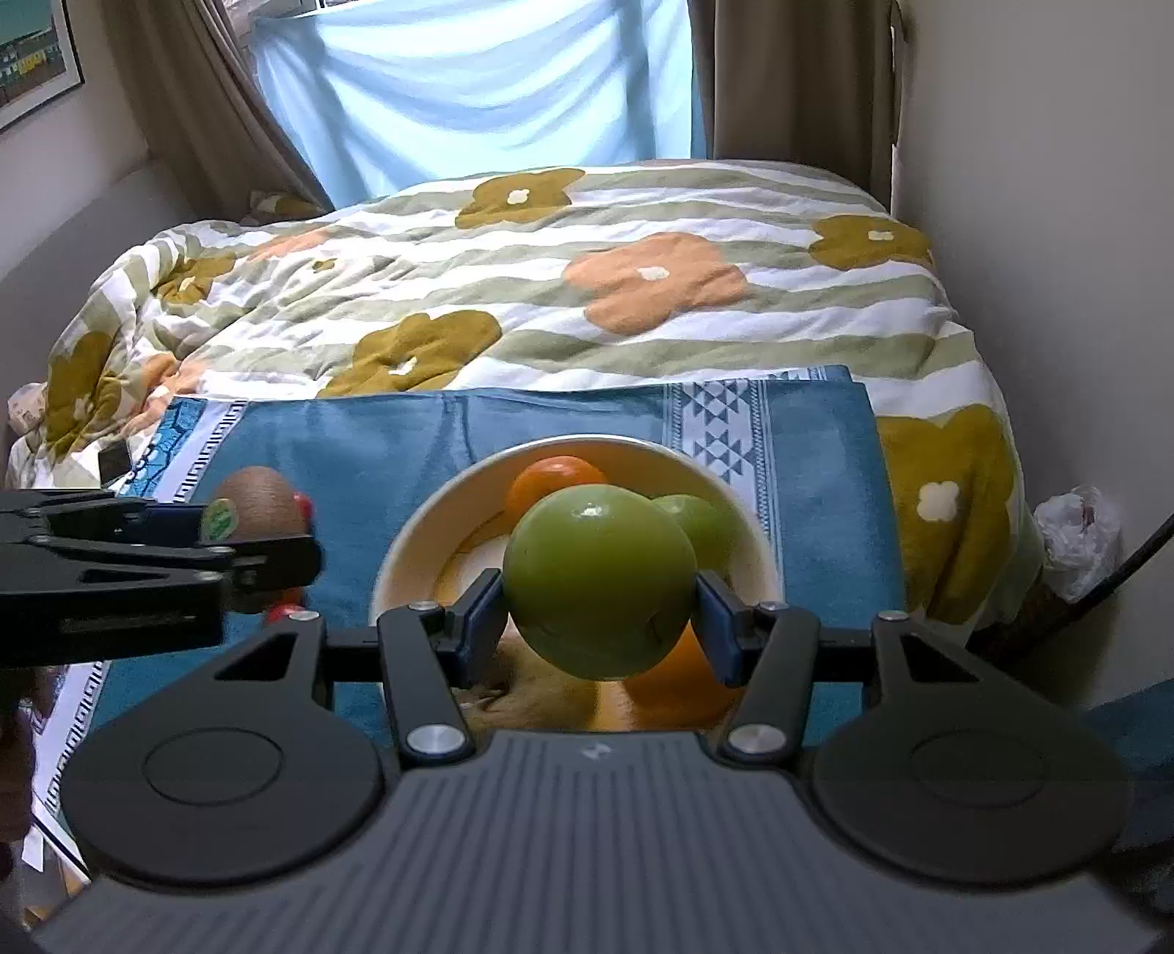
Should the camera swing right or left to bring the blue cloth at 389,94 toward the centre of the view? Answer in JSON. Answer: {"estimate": "left"}
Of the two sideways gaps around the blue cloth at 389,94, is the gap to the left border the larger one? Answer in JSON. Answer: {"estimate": "no"}
